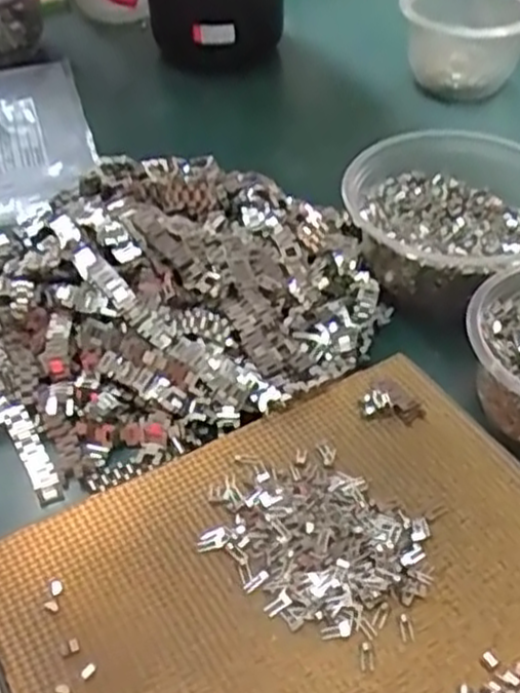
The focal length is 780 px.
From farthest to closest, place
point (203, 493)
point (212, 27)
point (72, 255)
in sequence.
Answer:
1. point (212, 27)
2. point (72, 255)
3. point (203, 493)

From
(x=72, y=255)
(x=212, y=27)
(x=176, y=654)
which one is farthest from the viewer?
(x=212, y=27)

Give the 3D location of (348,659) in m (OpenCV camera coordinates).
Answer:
(0.038, 0.135, 0.317)

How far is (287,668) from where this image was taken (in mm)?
315

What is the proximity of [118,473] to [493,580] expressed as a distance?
0.195m

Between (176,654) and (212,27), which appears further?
(212,27)

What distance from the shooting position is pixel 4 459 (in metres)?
0.413

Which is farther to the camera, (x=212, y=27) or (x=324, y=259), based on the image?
(x=212, y=27)

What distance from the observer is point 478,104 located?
27.56 inches

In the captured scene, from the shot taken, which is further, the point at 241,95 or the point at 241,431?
the point at 241,95

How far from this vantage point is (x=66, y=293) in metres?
0.442

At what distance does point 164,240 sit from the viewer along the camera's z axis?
44.2 cm

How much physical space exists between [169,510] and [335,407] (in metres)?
0.109

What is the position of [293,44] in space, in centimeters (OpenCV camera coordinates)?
(3.2, -26.9, 76.1)

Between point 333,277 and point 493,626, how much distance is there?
0.227m

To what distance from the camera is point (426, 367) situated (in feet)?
1.491

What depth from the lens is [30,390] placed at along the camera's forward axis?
0.428 metres

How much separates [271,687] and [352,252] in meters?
0.291

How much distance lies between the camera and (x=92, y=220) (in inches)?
18.76

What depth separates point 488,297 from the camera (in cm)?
41.2

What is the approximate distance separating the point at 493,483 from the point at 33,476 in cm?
23.7

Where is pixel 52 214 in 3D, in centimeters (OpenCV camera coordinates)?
(-12.7, -7.8, 50.0)

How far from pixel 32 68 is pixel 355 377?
17.97 inches
